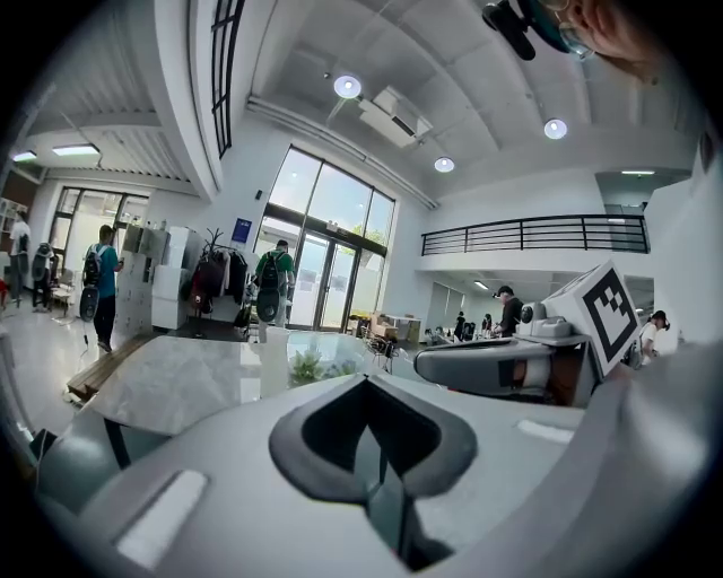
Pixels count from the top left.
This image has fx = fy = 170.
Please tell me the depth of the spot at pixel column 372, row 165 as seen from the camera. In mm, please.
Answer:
4025 millimeters, roughly.
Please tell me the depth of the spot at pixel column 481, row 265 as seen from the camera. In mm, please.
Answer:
3831 millimeters, roughly.
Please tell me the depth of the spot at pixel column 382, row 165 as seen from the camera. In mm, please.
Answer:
4046 millimeters, roughly.
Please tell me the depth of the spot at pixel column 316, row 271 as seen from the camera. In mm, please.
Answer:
4077 millimeters, roughly.
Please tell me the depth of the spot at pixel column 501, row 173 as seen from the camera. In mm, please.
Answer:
3466 millimeters, roughly.
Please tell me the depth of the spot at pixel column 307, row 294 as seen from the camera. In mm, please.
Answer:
3987 millimeters, roughly.
